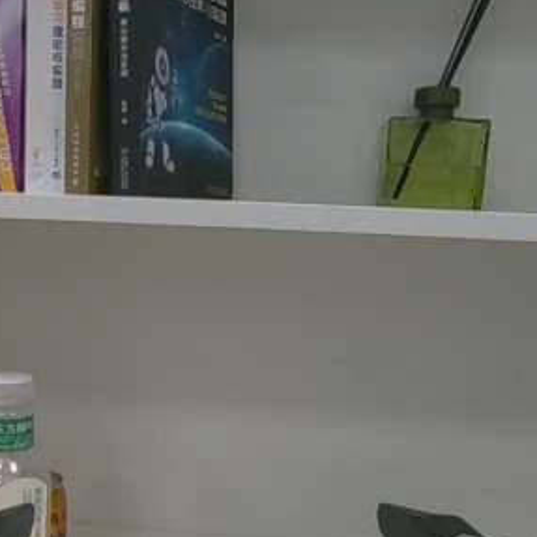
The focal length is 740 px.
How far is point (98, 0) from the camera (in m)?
0.54
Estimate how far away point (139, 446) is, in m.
0.79
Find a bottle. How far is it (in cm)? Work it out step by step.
Position in the image: (435, 161)
Edges: (385, 142), (488, 152)
Size in pixels = sqrt((488 - 385)^2 + (152 - 142)^2) = 103 px
Real size ≈ 9.1 cm
Depth = focal length * real size / size in pixels = 740 * 9.1 / 103 = 65.4 cm
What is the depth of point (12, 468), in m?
0.57
